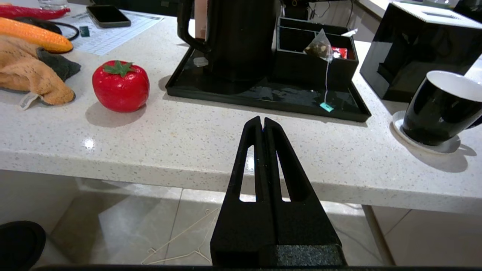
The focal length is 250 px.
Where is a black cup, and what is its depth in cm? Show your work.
Pixel: (444, 111)
Edge pixels: (432, 145), (460, 75)
Span in the image = sqrt((460 - 432)**2 + (145 - 75)**2) = 75 px
Actual span ~ 11.6 cm
Depth = focal length * actual span / span in the image = 250 * 11.6 / 75 = 38.7 cm
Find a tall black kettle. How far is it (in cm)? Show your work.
Pixel: (235, 47)
Edge pixels: (183, 40), (272, 40)
Span in the image = 272 - 183 = 89 px
Actual span ~ 16.2 cm
Depth = focal length * actual span / span in the image = 250 * 16.2 / 89 = 45.5 cm
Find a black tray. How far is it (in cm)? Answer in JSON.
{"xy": [266, 94], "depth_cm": 45.4}
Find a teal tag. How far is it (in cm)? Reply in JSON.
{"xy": [324, 104], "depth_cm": 43.9}
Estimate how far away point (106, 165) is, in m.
0.30
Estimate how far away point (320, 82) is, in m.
0.51
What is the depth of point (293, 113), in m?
0.43
